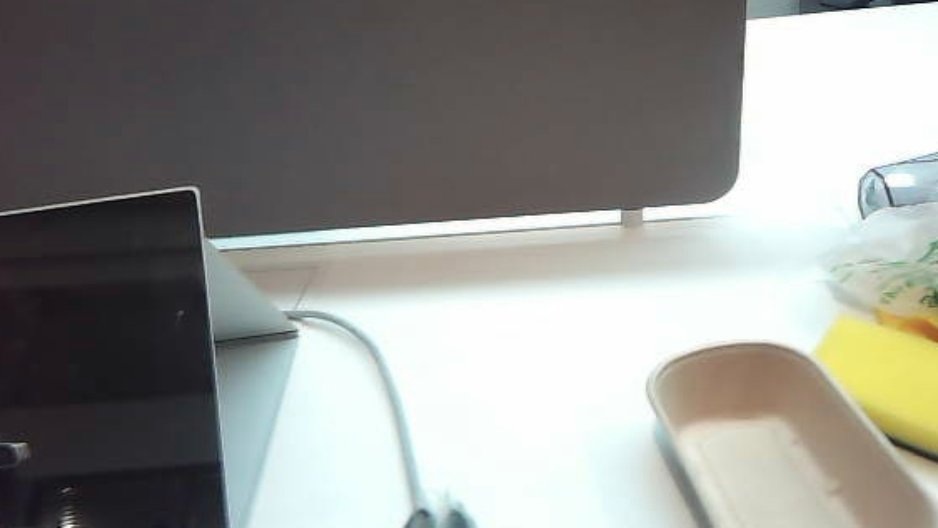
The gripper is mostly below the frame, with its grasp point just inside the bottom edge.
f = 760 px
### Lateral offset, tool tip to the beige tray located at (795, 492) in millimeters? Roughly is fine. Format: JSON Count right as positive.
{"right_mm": 176}

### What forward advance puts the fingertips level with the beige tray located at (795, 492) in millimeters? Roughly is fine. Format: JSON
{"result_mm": 247}

